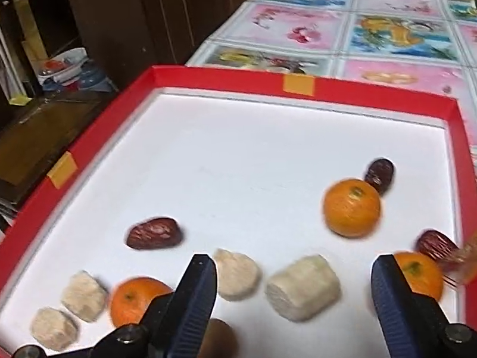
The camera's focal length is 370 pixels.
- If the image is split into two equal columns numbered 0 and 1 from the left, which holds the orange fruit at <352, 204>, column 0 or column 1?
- column 1
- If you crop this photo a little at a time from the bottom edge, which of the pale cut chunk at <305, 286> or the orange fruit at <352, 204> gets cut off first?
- the pale cut chunk
